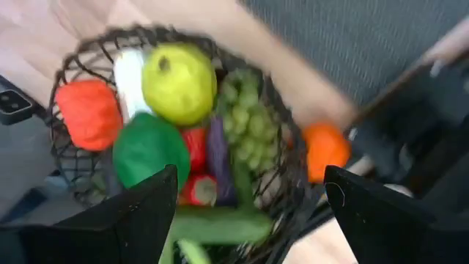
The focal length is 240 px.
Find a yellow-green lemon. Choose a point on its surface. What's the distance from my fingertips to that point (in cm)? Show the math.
Where the fingertips would meet: at (255, 174), depth ≈ 10.9 cm
Yellow-green lemon: at (178, 83), depth ≈ 20.3 cm
Ahead = object depth − fingertip depth = 20.3 − 10.9 = 9.4 cm
Right of the fingertips ≈ -5.7 cm
Down from the fingertips ≈ -6.2 cm
Total distance = √(ahead² + right² + down²) = √(9.4² + (-5.7)² + (-6.2)²) = 12.6 cm
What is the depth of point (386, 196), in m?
0.07
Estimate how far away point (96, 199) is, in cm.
32.6
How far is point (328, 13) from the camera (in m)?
0.27
